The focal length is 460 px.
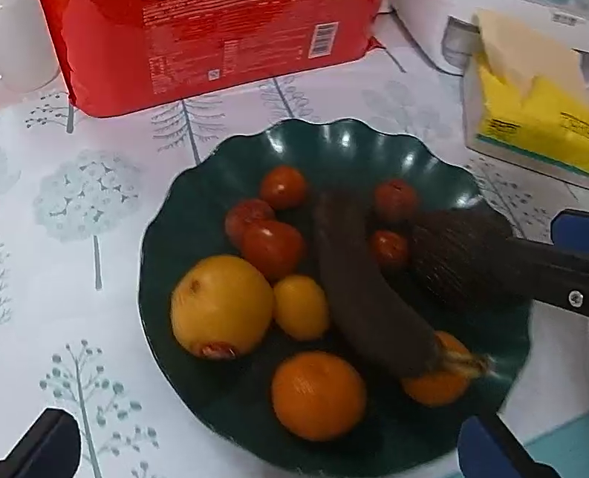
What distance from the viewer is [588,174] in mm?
344

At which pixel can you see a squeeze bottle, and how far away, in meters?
[10, 20], 0.310 meters

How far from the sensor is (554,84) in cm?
32.5

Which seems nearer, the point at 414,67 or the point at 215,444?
the point at 215,444

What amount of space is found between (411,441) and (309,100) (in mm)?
282

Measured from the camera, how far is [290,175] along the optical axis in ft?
0.960

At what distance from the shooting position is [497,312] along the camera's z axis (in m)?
0.265

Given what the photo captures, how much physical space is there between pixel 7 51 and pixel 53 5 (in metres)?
0.133

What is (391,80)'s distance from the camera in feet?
1.348

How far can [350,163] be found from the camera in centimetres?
32.4

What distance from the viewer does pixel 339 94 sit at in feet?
1.280

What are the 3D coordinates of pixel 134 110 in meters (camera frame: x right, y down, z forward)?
(-0.132, -0.109, 0.355)

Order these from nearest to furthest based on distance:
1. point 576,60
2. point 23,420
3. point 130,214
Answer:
point 23,420, point 130,214, point 576,60

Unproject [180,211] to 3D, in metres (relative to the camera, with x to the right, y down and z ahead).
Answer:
(-0.070, -0.018, 0.278)

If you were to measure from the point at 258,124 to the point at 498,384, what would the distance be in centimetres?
25.9

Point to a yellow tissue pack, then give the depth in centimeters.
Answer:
(534, 108), 32.5 centimeters

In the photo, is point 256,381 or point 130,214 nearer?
point 256,381

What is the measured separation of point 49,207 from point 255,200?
0.505 feet

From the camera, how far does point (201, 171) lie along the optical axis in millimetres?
294
